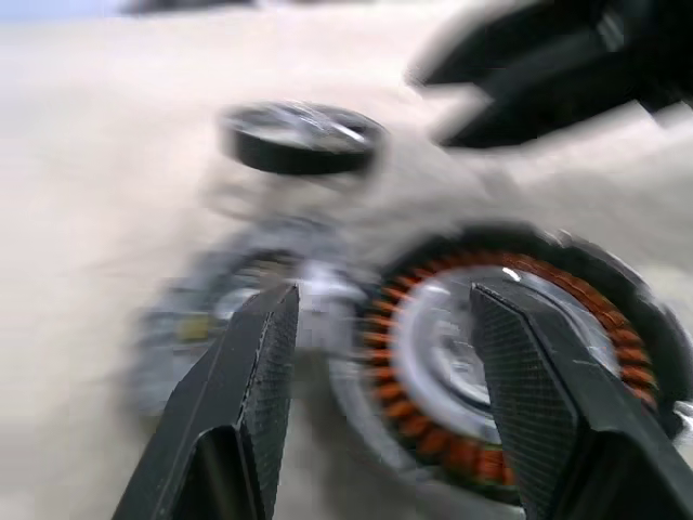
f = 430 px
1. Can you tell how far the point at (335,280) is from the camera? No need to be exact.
132 mm
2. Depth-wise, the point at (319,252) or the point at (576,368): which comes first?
the point at (576,368)
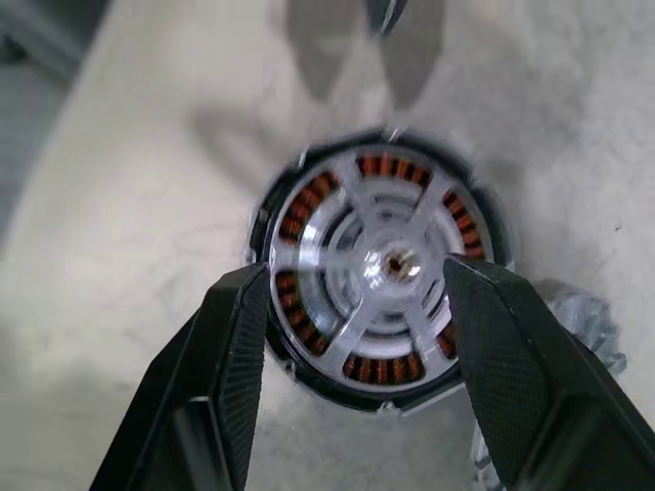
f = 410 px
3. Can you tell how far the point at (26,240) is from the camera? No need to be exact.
155 mm
